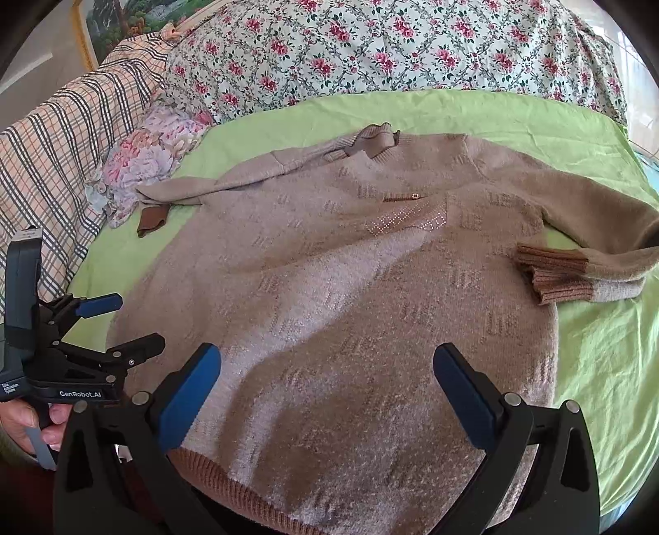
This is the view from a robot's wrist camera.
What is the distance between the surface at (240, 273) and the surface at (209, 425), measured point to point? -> Going straight from the surface at (240, 273) to the surface at (209, 425) covers 0.154 m.
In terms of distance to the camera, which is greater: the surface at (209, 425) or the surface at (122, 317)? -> From the camera's viewpoint, the farther of the surface at (209, 425) and the surface at (122, 317) is the surface at (122, 317).
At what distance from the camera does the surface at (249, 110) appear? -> The distance between the lens and the surface at (249, 110) is 0.574 m.
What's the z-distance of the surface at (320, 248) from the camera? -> The photo places the surface at (320, 248) at a depth of 0.260 m.
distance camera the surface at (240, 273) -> The range from the camera to the surface at (240, 273) is 0.256 m.
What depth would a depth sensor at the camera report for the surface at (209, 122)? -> From the viewpoint of this photo, the surface at (209, 122) is 0.625 m away.
